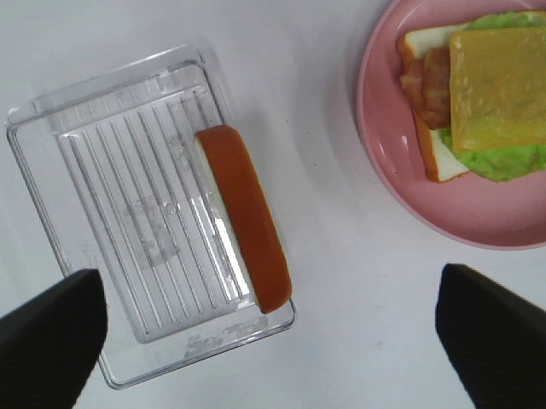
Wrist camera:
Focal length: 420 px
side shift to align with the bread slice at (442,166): right 5 inches
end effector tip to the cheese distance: 10 inches
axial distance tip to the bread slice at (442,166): 7 inches
